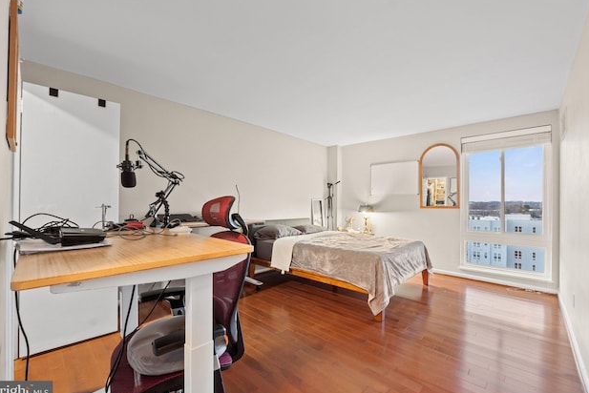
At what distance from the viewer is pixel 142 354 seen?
102 cm

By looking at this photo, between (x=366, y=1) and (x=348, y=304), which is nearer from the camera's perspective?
(x=366, y=1)

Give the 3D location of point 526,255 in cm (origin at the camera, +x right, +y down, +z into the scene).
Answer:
(341, 86, 385)

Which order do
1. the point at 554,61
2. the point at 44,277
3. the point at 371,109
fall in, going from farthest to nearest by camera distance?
the point at 371,109, the point at 554,61, the point at 44,277

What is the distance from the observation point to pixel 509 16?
1.87 metres

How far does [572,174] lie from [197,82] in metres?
3.86

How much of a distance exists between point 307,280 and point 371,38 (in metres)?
3.30

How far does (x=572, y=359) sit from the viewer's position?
2069 mm

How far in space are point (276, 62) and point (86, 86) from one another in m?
2.04

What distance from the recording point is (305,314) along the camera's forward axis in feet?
9.41

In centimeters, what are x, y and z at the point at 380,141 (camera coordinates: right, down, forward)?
(176, -113, 539)

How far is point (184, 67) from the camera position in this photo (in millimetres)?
2567

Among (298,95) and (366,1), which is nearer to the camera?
(366,1)

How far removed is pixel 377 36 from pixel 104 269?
91.9 inches

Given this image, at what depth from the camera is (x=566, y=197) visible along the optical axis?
283 centimetres

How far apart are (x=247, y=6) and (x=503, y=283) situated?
4833mm

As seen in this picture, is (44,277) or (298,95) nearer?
(44,277)

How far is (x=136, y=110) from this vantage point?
120 inches

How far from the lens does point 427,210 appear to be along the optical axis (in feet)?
15.5

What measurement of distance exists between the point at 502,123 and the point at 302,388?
14.9ft

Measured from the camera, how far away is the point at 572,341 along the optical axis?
2.27 metres

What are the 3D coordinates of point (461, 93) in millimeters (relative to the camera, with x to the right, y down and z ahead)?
(1953, -1210, 3079)

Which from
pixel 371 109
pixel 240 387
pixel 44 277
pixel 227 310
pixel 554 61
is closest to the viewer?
pixel 44 277
